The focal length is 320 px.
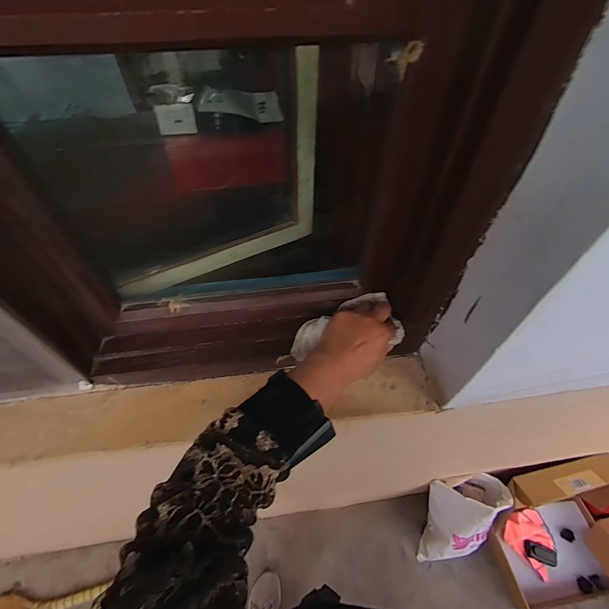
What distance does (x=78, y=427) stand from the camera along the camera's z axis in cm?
45.6

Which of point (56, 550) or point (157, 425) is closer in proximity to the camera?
point (157, 425)

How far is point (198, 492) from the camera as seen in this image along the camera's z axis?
25.6 cm

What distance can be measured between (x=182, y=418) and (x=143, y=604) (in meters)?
0.282

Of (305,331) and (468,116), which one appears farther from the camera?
(305,331)

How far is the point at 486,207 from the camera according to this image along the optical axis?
1.048ft

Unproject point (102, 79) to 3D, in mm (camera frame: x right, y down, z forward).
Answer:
(-1215, -1355, 1945)

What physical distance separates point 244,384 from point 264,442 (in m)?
0.195

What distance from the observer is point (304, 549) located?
3.808 feet

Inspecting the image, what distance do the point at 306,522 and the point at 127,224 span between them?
1188mm

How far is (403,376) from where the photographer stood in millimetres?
511

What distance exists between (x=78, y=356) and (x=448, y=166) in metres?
0.509

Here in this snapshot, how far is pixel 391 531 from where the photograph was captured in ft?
3.649

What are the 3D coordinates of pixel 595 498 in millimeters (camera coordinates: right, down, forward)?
(986, 657, 1093)

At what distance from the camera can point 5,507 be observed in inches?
39.69

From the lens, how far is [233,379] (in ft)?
1.629

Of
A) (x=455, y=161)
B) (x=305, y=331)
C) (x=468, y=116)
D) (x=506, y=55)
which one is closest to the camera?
(x=506, y=55)

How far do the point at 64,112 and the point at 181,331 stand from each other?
2.236 m

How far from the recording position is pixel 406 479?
113.4 cm

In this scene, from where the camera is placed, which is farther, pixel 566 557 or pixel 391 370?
pixel 566 557

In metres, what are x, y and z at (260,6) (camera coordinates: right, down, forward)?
(-0.031, -0.212, 0.229)

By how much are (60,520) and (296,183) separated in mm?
1340

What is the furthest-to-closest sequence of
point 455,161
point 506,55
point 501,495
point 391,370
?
point 501,495
point 391,370
point 455,161
point 506,55
